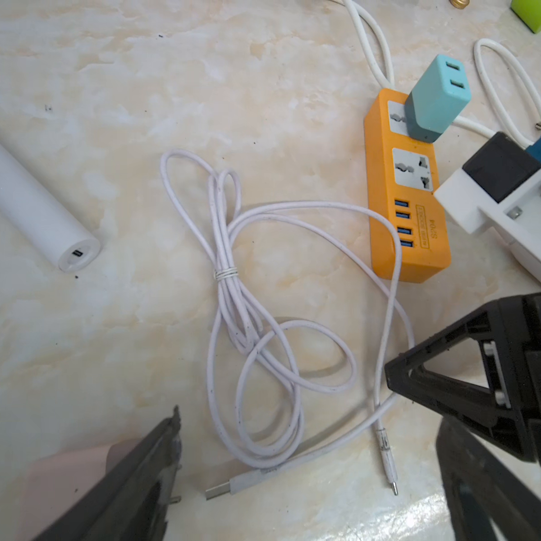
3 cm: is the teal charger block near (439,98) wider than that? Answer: yes
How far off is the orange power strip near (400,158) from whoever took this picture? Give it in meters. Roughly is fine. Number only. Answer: 0.24
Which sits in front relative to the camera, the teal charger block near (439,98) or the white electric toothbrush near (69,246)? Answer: white electric toothbrush
